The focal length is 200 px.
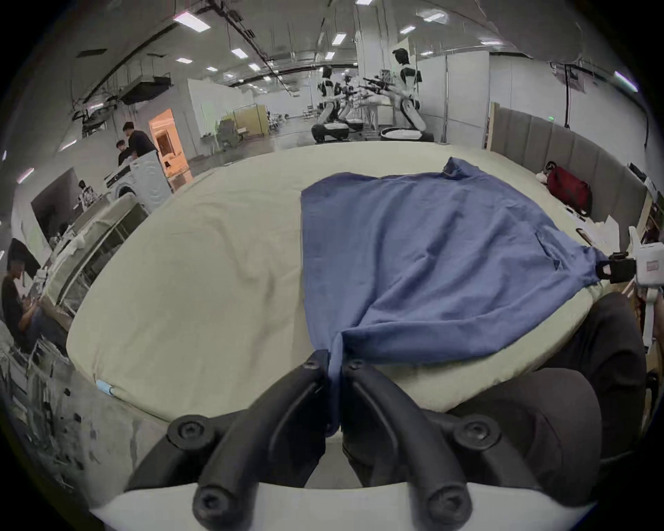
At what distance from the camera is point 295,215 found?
375mm

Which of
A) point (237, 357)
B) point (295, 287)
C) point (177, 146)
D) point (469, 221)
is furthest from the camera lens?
point (177, 146)

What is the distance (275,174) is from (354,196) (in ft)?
1.257

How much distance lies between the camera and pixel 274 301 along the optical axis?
23.0 cm

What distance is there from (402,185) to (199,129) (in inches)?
289.59

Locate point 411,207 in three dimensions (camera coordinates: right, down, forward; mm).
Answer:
(151, -112, 345)

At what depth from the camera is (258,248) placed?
0.311m

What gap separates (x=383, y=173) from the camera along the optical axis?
1.676 feet

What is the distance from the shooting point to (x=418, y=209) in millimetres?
338

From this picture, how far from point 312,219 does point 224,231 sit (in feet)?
0.643

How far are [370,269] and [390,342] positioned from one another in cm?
11.9

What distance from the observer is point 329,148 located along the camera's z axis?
2.814ft

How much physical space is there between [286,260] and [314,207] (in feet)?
0.472

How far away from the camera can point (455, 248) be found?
0.259 metres

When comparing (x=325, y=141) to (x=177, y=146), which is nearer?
(x=325, y=141)

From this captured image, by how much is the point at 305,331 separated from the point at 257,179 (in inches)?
23.06

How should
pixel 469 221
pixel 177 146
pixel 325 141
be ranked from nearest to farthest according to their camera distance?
pixel 469 221 → pixel 325 141 → pixel 177 146

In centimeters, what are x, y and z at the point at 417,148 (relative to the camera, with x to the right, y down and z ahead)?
(42.3, -58.8, 80.5)

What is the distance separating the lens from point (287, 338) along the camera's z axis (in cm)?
19.6

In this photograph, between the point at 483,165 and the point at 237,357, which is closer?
the point at 237,357

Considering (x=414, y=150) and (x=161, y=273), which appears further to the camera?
(x=414, y=150)

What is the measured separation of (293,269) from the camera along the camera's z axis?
0.265 metres

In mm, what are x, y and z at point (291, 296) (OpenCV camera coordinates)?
(-50, 36, 234)
